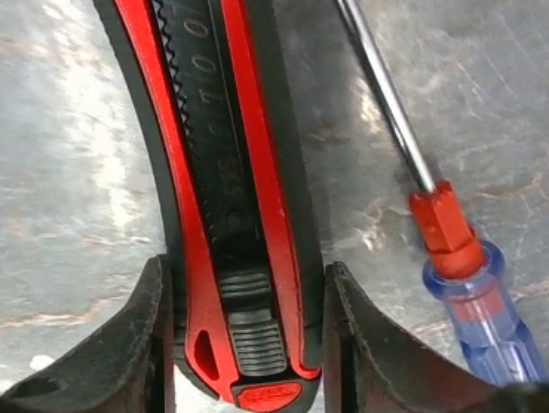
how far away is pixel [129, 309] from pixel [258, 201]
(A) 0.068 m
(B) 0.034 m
B
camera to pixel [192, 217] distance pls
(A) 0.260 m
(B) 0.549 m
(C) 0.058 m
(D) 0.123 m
D
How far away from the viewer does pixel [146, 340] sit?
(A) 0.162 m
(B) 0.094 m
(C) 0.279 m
B
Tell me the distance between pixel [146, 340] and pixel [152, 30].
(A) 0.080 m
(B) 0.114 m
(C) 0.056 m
C
